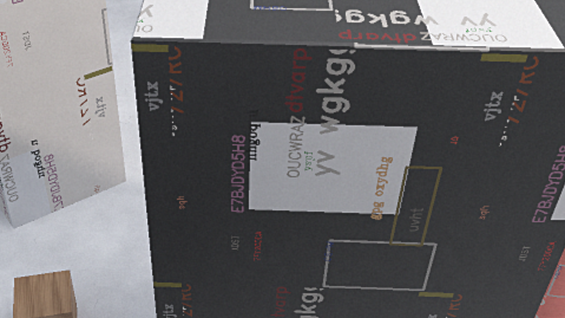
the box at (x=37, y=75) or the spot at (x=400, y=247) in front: The spot at (x=400, y=247).
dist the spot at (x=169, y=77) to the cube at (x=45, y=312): 8.2 inches.
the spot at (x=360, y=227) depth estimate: 10.2 inches.
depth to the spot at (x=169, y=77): 8.6 inches.
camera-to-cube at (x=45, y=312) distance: 14.6 inches.
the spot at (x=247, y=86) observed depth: 8.7 inches.
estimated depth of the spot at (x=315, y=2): 9.1 inches.
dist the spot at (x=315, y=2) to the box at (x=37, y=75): 9.3 inches.
